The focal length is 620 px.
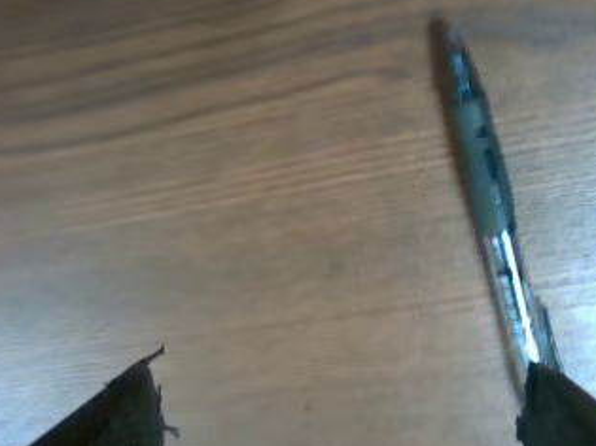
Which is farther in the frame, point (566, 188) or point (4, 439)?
point (4, 439)

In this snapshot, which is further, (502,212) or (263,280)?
(263,280)

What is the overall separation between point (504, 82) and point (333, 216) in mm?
65

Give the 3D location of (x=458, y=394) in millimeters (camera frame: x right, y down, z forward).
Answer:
(55, 58, 208)

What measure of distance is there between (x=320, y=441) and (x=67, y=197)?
0.120 m

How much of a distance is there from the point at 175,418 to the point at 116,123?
0.354 ft

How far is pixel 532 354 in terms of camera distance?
0.644ft

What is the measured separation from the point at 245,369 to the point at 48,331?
6.9 centimetres

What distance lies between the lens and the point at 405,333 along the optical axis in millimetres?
202

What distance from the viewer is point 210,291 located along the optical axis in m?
0.207

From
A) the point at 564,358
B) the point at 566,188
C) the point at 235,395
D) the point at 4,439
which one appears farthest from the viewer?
the point at 4,439

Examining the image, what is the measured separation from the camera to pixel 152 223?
0.659ft

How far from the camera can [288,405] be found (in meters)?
0.220

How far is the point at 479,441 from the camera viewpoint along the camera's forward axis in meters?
0.214

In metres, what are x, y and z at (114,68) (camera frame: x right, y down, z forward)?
(-0.054, -0.046, 0.184)

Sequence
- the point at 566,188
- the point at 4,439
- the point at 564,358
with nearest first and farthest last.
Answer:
1. the point at 566,188
2. the point at 564,358
3. the point at 4,439

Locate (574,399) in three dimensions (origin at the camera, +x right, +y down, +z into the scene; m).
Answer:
(0.036, 0.023, 0.079)

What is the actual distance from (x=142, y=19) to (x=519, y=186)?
4.75 inches

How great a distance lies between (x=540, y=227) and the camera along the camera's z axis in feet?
0.599

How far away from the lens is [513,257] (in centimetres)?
18.5

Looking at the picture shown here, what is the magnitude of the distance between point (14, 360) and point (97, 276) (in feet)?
0.160

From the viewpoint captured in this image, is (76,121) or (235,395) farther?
(235,395)

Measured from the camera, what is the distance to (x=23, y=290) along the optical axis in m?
0.217
